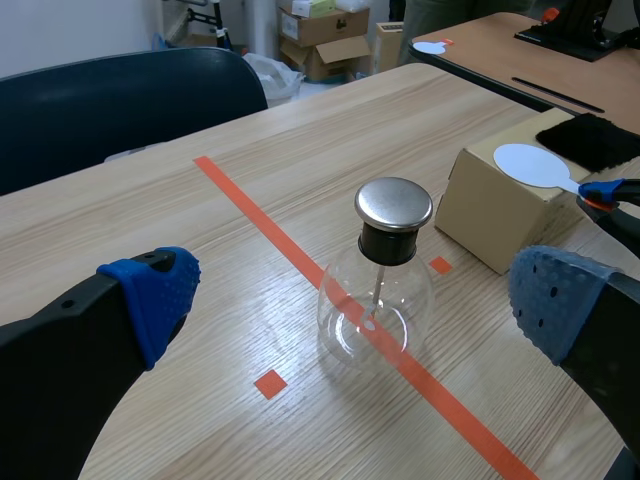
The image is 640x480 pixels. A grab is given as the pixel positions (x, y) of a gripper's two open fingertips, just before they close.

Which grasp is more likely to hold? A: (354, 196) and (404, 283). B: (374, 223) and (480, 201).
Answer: A

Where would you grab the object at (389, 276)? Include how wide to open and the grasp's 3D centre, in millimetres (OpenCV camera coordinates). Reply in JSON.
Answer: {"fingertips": [[326, 249], [448, 229]], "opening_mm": 89, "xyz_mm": [45, -6, 267]}

